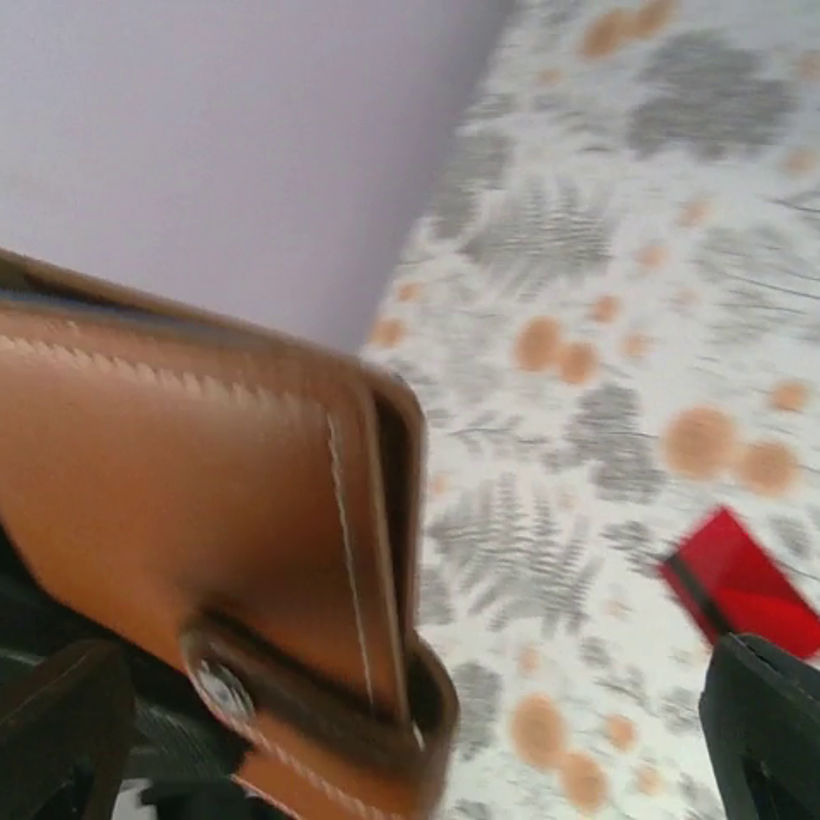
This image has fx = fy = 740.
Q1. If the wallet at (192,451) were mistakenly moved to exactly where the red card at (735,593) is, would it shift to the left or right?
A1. right

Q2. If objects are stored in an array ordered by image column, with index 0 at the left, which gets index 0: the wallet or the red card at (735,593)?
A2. the wallet

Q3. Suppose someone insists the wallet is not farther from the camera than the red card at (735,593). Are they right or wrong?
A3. right

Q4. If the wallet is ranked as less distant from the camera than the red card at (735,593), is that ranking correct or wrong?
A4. correct

